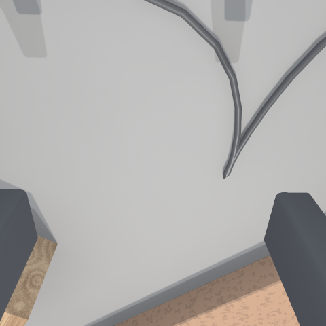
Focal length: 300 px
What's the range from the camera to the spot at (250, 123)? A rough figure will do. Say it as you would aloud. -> Fifteen centimetres
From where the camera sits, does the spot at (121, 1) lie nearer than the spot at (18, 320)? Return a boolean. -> True
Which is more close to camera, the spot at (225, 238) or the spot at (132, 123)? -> The spot at (132, 123)
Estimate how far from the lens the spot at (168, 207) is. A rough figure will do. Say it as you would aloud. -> Seventeen centimetres
